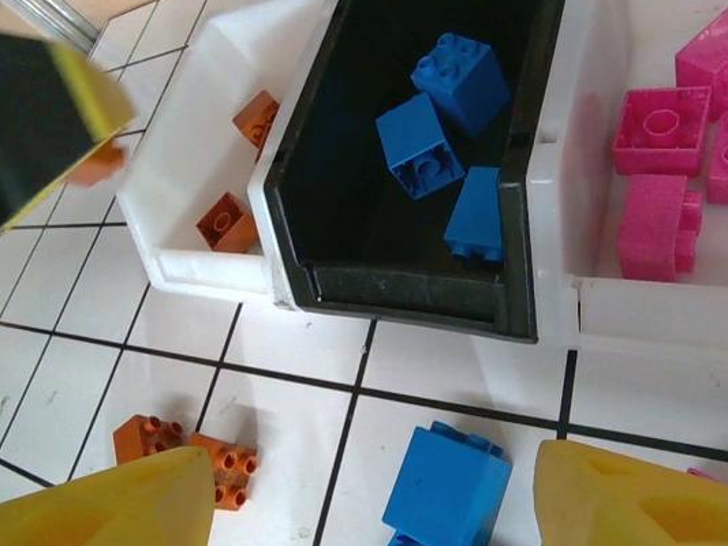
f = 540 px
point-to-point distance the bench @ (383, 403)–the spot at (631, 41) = Can't see any bench
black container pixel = (400, 290)
